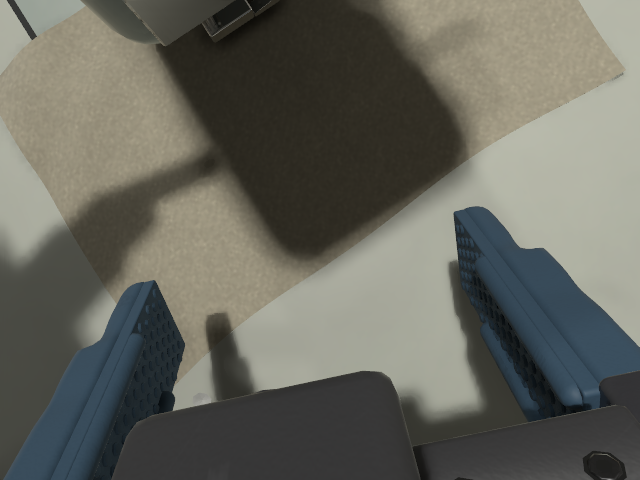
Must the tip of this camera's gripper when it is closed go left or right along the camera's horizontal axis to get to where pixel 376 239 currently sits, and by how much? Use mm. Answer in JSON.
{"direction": "right", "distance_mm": 27}

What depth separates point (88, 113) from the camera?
21.3 cm

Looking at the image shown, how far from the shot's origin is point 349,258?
0.211 meters

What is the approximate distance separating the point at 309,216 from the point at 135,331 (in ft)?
0.321

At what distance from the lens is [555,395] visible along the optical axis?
0.289 feet

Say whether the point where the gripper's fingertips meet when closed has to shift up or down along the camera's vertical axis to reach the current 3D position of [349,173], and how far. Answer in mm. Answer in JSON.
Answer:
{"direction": "up", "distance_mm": 42}

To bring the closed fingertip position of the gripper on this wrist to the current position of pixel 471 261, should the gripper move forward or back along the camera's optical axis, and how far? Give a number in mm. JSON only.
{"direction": "back", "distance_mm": 18}

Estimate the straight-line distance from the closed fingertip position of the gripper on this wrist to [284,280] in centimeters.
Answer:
5.6

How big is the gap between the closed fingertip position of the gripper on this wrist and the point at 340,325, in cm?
5.9

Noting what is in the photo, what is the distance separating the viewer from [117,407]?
11.0 centimetres

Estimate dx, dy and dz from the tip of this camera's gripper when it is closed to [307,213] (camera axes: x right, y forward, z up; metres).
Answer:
(-0.003, 0.054, 0.025)

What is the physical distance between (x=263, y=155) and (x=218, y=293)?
64 millimetres

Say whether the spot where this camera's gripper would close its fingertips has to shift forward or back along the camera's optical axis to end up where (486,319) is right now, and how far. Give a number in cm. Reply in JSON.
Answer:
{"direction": "back", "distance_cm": 2.2}

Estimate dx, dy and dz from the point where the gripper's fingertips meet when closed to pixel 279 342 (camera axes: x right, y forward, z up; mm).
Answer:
(-15, 54, -31)

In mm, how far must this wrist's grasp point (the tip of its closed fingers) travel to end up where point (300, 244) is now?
55

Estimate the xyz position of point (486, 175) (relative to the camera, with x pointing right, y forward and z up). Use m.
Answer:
(0.072, 0.208, 0.028)

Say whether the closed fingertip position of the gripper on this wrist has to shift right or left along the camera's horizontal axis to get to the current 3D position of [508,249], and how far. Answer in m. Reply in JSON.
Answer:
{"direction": "right", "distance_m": 0.050}

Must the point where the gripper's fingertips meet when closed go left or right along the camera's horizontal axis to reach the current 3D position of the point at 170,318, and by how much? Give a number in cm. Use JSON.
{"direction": "left", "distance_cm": 4.6}

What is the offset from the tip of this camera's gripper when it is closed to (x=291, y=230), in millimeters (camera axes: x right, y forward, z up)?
(-10, 54, 18)

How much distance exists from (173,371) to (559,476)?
118 millimetres
